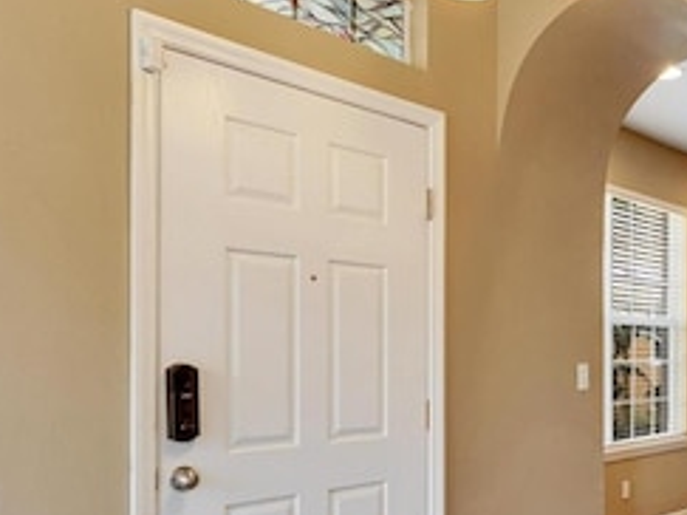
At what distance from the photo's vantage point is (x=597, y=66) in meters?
2.88

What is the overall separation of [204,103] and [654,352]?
4027 millimetres

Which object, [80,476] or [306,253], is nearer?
[80,476]

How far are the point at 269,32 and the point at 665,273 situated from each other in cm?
393

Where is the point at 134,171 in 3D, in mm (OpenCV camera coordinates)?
(-500, -204, 2048)

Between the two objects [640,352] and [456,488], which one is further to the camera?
[640,352]

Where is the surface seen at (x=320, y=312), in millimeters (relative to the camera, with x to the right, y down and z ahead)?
(-49, 180, 2309)

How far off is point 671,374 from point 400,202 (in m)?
3.61

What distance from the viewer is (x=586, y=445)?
3.01 meters

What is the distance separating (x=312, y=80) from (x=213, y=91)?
1.05 feet

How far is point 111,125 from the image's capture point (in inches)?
80.2

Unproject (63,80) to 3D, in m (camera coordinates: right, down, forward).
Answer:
(-0.63, -0.41, 1.99)

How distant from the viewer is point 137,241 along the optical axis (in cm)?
203

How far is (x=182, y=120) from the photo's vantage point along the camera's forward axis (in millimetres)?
2140

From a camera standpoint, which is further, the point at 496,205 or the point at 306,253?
the point at 496,205

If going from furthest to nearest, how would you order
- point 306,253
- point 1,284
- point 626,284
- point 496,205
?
point 626,284
point 496,205
point 306,253
point 1,284

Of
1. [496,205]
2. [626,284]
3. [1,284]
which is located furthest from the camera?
[626,284]

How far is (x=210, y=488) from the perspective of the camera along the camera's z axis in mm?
2062

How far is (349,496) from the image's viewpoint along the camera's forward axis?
2305 millimetres

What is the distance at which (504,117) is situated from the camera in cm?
279

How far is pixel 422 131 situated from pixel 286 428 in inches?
44.1

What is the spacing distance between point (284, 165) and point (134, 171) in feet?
1.41

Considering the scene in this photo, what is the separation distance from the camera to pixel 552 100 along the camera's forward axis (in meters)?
2.90
